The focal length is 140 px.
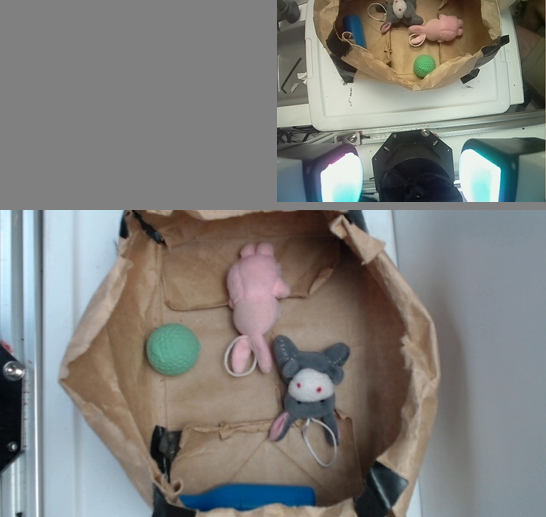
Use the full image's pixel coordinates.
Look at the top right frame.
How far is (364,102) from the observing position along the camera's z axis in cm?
29.4

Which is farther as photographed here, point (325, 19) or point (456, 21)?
point (456, 21)

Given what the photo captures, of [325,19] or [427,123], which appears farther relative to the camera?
[427,123]

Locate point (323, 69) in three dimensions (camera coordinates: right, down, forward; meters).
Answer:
(-0.179, -0.075, 0.299)

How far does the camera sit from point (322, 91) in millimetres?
299

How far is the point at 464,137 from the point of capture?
27.9 centimetres

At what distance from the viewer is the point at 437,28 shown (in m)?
0.243

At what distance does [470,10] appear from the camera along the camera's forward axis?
0.813ft

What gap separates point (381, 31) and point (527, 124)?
368 millimetres

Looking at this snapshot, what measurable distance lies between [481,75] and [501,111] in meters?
0.087

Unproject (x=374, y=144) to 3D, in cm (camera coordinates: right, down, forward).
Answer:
(-6.3, 8.8, 28.9)

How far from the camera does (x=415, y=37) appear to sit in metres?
0.275

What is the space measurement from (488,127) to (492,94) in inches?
2.78

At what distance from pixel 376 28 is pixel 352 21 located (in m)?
0.049

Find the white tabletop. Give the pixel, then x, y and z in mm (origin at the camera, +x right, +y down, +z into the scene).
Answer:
(402, 105), at (-4, 6, 289)

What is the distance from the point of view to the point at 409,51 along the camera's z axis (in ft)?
0.911

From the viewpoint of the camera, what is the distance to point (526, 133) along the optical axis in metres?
0.283

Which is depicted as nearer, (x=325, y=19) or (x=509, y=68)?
(x=325, y=19)
